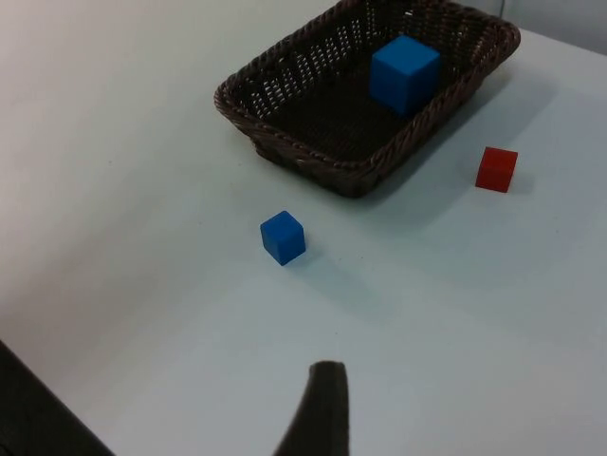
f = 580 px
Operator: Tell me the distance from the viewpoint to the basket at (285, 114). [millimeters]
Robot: 620 millimeters.
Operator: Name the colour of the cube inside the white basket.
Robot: The basket is dark brown; the cube is blue.
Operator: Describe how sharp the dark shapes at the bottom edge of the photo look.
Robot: They look blurry and out of focus.
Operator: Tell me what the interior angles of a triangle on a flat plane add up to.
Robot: They add up to 180 degrees.
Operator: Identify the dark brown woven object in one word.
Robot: Basket
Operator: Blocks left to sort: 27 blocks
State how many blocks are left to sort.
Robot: There are 27 blocks left to sort.
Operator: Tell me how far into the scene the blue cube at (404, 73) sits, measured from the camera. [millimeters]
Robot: 574 millimeters.
